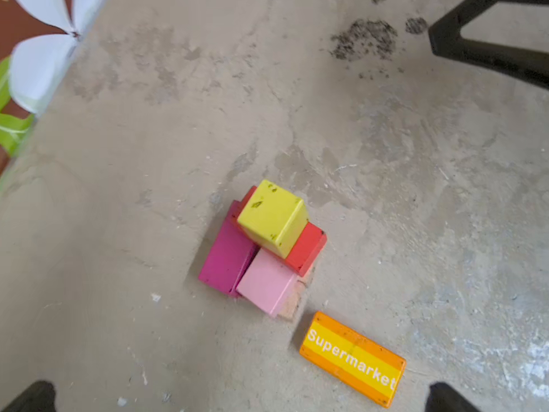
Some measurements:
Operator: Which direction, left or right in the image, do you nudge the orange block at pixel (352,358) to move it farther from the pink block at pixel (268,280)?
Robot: Right
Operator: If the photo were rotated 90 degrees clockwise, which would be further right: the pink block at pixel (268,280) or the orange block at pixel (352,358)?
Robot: The pink block
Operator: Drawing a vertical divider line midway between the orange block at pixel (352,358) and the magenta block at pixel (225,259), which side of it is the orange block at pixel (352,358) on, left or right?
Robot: Right
